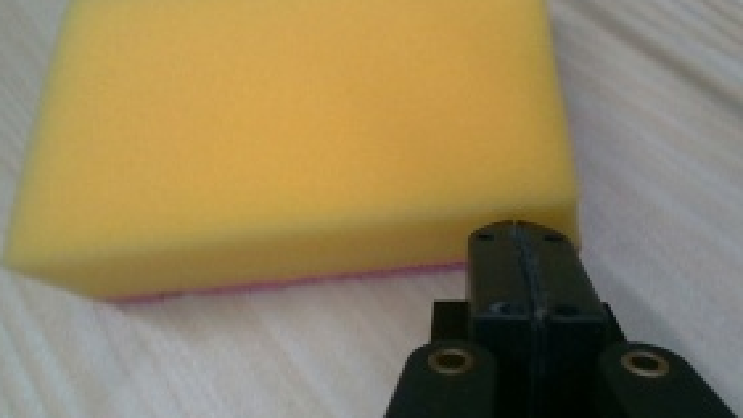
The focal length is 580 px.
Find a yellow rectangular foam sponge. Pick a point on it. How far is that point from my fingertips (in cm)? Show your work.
Where the fingertips would meet: pixel (501, 258), depth ≈ 11.2 cm
Yellow rectangular foam sponge: pixel (300, 120), depth ≈ 11.2 cm
Ahead = object depth - fingertip depth = 11.2 - 11.2 = 0.0 cm
Right of the fingertips ≈ -3.9 cm
Down from the fingertips ≈ -2.7 cm
Distance = sqrt(ahead^2 + right^2 + down^2) = sqrt(0.0^2 + (-3.9)^2 + (-2.7)^2) = 4.7 cm
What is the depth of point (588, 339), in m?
0.075
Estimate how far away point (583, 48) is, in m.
0.148
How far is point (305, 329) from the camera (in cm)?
12.7
